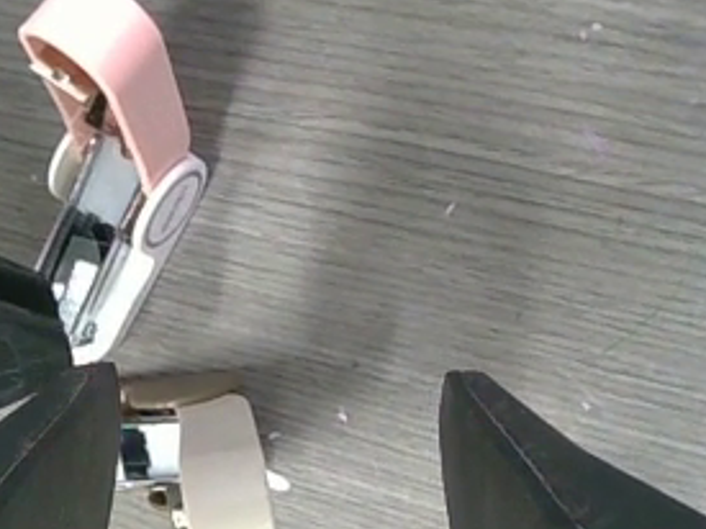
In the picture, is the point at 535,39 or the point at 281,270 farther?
the point at 281,270

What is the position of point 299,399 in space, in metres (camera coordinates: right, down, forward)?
(-0.013, 0.033, 0.245)

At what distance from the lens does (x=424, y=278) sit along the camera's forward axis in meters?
0.233

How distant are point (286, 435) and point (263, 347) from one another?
2.2 centimetres

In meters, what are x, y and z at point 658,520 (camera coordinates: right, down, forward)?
(0.027, 0.022, 0.090)

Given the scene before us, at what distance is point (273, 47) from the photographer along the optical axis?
0.234 metres

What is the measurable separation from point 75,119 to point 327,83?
0.190 feet

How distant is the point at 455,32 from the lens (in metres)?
0.223

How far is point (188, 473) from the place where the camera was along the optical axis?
0.177 meters

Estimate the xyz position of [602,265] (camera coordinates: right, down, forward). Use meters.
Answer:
(0.054, 0.000, 0.222)

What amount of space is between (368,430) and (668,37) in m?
0.110

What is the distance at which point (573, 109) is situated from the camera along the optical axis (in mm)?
219

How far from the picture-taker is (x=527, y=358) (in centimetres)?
22.9

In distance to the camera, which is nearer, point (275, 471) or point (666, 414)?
point (666, 414)

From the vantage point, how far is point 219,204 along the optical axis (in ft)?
0.796

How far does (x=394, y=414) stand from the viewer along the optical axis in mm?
239

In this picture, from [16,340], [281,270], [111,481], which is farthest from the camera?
[281,270]

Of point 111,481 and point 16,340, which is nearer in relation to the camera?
point 111,481

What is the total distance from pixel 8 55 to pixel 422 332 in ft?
0.411

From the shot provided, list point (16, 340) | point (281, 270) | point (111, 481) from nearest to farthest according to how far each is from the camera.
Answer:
point (111, 481) → point (16, 340) → point (281, 270)

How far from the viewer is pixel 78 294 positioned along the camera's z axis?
240 mm

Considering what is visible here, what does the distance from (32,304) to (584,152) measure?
0.123m
